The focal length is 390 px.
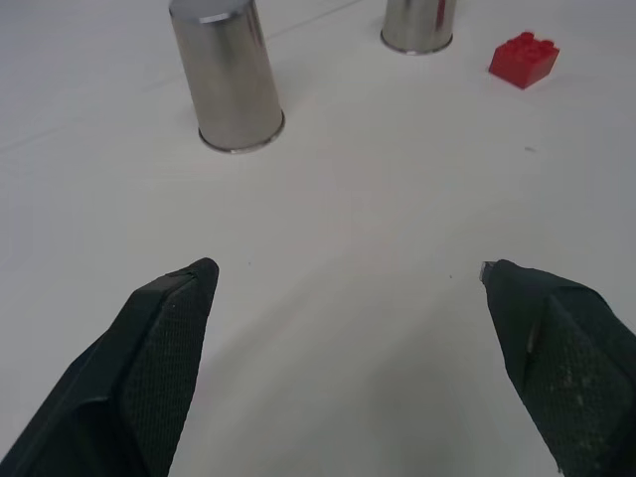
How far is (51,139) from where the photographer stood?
26.4 cm

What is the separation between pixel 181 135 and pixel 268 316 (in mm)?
151

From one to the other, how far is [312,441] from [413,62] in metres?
0.272

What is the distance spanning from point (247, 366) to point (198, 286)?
81mm

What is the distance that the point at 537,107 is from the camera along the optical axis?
256mm

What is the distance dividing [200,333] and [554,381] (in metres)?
0.073

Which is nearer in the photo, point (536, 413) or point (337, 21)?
point (536, 413)

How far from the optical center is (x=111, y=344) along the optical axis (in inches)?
2.50

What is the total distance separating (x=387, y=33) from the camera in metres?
0.309

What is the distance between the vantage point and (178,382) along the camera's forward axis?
0.074m

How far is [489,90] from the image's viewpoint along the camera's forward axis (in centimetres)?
27.0

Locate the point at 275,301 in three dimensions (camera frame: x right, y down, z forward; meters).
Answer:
(-0.019, 0.028, 0.179)

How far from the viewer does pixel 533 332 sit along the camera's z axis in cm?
7.7

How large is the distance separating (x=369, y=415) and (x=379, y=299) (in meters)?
0.051

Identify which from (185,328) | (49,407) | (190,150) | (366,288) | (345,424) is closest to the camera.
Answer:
(49,407)

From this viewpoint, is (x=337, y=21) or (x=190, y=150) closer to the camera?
(x=190, y=150)

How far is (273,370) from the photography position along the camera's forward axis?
0.157m

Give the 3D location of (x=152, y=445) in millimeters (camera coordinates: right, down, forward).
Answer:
(-27, 34, 64)

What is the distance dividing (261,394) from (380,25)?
0.313 meters

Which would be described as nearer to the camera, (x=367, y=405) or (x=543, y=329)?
(x=543, y=329)

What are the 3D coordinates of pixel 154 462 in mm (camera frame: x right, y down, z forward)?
(-27, 37, 65)

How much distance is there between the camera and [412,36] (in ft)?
0.971

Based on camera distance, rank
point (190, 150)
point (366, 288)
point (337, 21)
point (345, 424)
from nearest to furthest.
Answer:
1. point (345, 424)
2. point (366, 288)
3. point (190, 150)
4. point (337, 21)
